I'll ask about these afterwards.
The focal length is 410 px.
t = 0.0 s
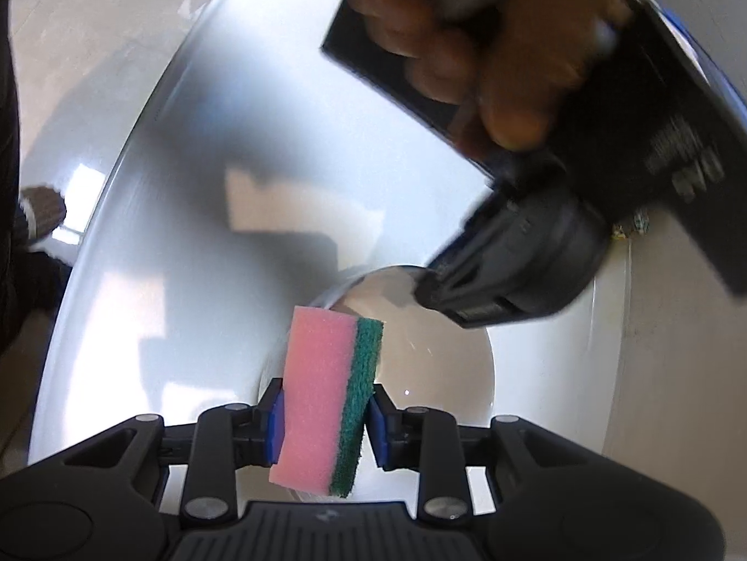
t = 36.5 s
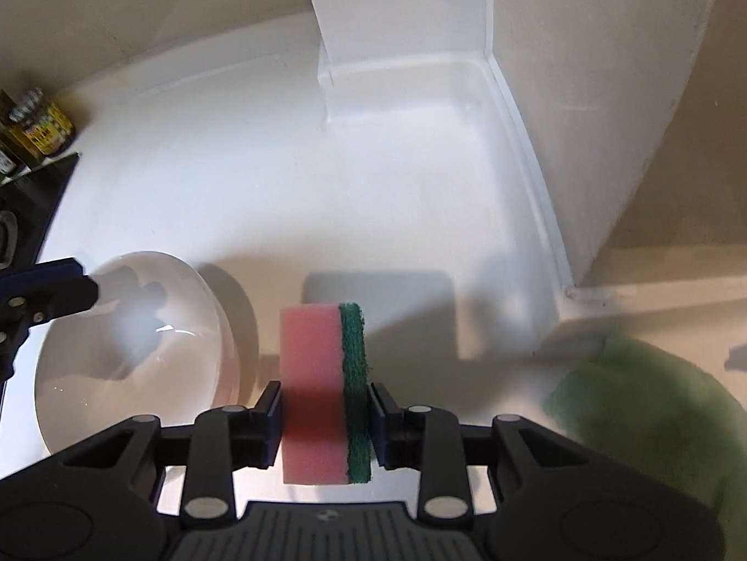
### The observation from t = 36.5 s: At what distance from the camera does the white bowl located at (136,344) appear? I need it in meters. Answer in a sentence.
Measured from the camera, the white bowl located at (136,344) is 0.303 meters away.

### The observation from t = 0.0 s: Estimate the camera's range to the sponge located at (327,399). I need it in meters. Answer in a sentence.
The camera is separated from the sponge located at (327,399) by 0.123 meters.

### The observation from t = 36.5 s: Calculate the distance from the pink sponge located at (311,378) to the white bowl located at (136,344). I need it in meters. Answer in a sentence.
The Euclidean distance from the pink sponge located at (311,378) to the white bowl located at (136,344) measures 0.222 meters.

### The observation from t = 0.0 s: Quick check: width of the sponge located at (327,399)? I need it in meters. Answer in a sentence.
The breadth of the sponge located at (327,399) is about 0.026 meters.

